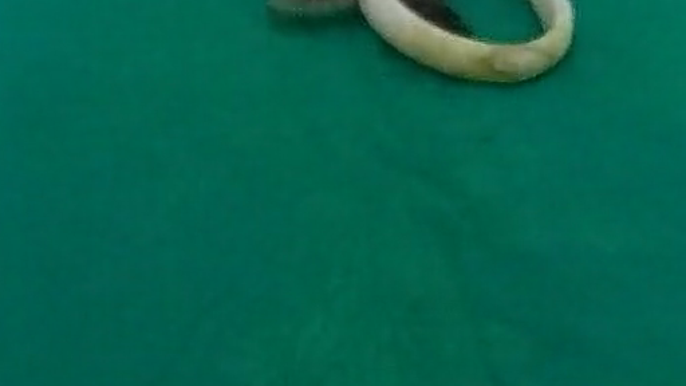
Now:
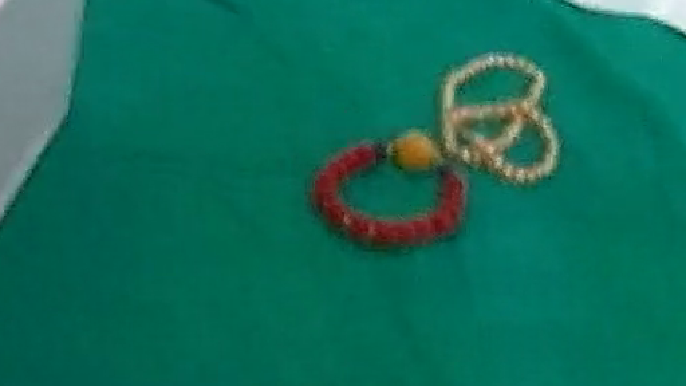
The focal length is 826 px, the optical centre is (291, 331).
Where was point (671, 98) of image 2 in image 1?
out of view
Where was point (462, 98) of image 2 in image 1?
out of view
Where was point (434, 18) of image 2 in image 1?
out of view
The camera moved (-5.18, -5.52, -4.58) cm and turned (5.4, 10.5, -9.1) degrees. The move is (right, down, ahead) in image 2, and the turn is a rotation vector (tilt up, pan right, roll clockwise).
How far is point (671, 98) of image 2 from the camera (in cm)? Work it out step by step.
Same point in image 1: out of view, so can't triangulate
Depth ≈ 50.3 cm
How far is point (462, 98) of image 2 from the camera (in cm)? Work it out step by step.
Same point in image 1: out of view, so can't triangulate
Depth ≈ 42.1 cm
